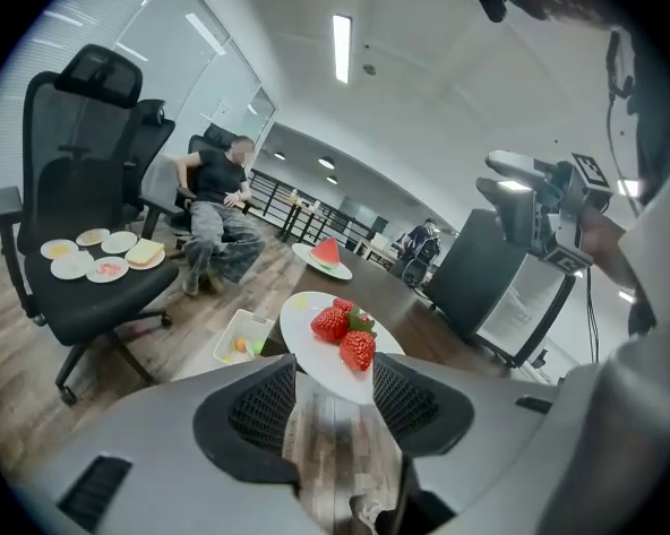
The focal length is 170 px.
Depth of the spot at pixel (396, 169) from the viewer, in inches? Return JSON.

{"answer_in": 127.5}

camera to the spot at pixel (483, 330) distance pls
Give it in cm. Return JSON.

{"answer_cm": 43.1}

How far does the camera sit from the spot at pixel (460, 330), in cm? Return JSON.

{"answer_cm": 48.0}

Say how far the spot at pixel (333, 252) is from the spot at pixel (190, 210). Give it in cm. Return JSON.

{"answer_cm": 114.8}

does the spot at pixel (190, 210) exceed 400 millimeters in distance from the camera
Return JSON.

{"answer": true}

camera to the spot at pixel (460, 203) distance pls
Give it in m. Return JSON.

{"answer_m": 3.361}

